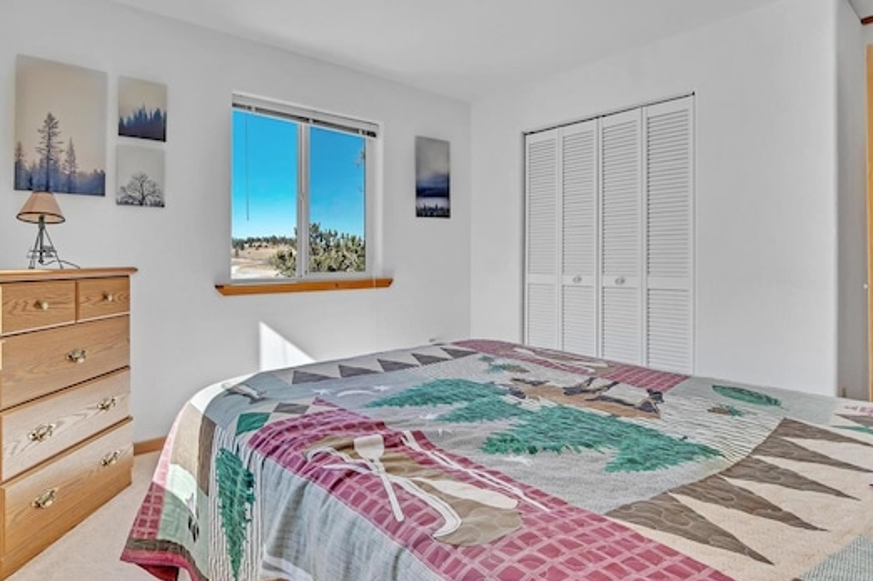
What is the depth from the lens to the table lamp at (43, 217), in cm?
237.9
